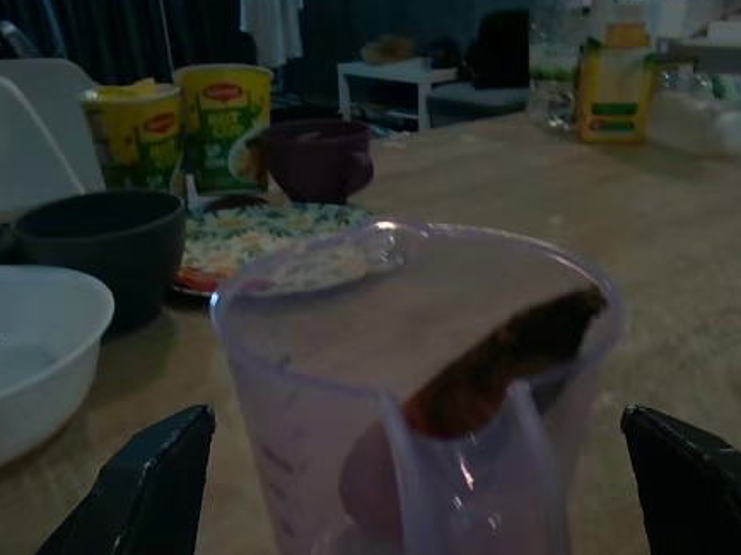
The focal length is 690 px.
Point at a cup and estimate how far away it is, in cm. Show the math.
Pixel: (318, 157)
Edges: (268, 161), (371, 161)
Size in the image = 371 − 268 = 103 px
Real size ≈ 8.2 cm
Depth = focal length × real size / size in the image = 690 × 8.2 / 103 = 54.9 cm
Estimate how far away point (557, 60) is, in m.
0.832
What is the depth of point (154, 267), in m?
0.365
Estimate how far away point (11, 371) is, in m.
0.318
